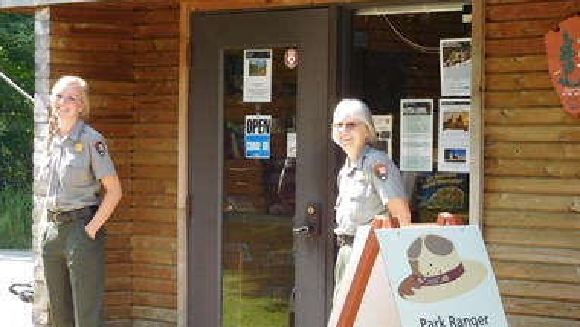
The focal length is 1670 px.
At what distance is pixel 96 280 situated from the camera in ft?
29.5

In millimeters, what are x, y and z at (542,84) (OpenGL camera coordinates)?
(1211, 377, -8041)

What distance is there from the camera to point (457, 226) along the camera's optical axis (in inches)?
267

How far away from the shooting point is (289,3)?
929 cm

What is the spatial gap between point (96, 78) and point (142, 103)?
330 mm

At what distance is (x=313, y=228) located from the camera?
9105 millimetres

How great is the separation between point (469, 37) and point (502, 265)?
1.16 meters

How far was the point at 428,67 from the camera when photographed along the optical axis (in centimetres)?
864

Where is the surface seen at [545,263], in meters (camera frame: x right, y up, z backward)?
(1.23, -0.48, -8.07)

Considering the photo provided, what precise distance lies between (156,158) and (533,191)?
2842 mm

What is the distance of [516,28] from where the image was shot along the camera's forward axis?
26.8 ft

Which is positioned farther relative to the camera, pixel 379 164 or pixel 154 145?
pixel 154 145

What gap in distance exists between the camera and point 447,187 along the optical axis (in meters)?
8.51

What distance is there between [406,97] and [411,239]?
7.25 ft

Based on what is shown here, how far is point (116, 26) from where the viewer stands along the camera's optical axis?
1014 centimetres

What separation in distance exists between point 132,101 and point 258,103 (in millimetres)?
1097

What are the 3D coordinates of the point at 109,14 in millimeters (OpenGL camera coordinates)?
(-1091, 897, -10099)

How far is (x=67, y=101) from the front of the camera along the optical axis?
8892 millimetres

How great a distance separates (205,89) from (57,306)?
1.57 metres

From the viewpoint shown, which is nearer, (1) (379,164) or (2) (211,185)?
(1) (379,164)

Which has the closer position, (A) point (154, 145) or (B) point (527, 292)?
(B) point (527, 292)
